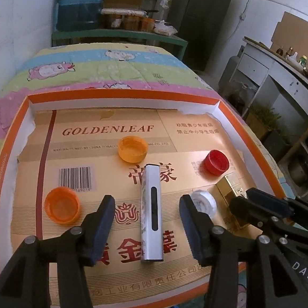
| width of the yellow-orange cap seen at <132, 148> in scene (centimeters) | 3.1 |
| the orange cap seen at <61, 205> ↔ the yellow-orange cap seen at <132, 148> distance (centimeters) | 9.0 |
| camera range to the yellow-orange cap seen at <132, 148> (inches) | 6.7 |
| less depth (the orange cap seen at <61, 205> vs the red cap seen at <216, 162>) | orange cap |
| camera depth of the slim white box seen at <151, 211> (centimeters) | 11.4 |
